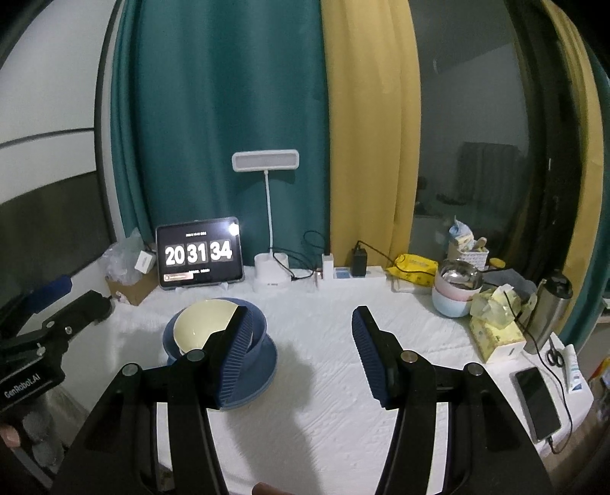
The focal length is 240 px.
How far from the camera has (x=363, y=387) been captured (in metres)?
0.325

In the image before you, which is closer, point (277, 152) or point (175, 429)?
point (175, 429)

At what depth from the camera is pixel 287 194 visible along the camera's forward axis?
23.69 inches

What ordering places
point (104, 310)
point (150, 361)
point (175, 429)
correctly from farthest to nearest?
point (104, 310) > point (150, 361) > point (175, 429)

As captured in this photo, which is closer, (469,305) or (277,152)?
(469,305)

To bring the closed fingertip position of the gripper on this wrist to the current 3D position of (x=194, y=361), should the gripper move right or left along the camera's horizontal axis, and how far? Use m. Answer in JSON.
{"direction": "left", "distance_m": 0.040}

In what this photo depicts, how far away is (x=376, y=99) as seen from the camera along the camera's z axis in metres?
0.428

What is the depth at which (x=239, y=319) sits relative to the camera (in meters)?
0.103

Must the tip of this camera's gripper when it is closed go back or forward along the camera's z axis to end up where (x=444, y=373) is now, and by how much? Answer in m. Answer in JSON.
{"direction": "back", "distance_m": 0.062}

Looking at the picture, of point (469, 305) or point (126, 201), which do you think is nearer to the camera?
point (469, 305)

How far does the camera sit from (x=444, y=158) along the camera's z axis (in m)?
0.745

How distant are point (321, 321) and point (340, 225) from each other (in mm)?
254

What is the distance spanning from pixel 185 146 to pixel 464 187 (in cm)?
105.5

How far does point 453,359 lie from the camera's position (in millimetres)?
338

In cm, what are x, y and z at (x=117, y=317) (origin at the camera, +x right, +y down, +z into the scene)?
(-47.7, 17.9, 44.8)

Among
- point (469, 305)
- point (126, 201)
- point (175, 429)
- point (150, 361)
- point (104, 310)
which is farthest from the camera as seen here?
point (126, 201)

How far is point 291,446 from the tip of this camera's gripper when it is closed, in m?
0.254

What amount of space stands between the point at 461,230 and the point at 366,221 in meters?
0.277

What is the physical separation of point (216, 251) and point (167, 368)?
578 millimetres

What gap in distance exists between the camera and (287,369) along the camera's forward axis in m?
0.369

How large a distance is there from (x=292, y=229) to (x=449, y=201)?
66.9 cm

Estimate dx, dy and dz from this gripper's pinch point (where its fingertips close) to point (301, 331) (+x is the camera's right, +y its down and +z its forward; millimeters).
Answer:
(-2, 133, 332)

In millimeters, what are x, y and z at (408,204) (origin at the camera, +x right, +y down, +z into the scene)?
(274, -114, 553)

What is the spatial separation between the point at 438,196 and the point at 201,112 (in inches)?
34.61

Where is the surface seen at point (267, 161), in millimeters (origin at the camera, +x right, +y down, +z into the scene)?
(-80, -200, 508)

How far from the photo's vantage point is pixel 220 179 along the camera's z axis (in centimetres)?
62.3

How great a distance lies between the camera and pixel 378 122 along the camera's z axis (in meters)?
0.455
